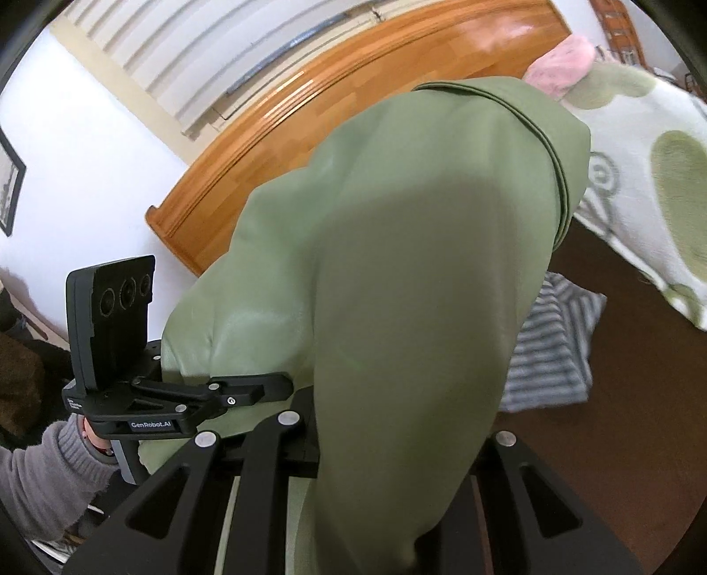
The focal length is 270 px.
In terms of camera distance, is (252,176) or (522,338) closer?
(522,338)

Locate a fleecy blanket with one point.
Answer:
(641, 168)

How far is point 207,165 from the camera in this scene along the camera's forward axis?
52.1 cm

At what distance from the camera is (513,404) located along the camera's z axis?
0.31 metres

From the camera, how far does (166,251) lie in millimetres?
667

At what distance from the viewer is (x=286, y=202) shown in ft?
0.47

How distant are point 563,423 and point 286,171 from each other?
2.297 feet

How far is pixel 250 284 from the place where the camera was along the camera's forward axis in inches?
5.92

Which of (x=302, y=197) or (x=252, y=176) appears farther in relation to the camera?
(x=252, y=176)

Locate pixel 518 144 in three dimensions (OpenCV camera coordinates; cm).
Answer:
(6.9, -6.3, 8.4)

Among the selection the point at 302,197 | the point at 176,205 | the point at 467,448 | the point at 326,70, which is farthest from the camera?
the point at 176,205

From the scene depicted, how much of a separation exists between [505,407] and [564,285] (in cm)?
21.8

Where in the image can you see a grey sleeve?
[40, 478]

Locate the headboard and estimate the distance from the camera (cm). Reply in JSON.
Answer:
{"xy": [354, 89], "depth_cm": 47.1}

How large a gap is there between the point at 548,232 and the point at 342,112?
1.866 feet

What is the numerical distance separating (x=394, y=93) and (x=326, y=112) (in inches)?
6.35

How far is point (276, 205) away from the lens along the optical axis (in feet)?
0.48

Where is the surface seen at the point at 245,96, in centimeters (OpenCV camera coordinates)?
(-26.3, -50.2, 51.4)

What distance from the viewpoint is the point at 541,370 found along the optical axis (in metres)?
0.29

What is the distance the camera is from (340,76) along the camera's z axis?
449mm
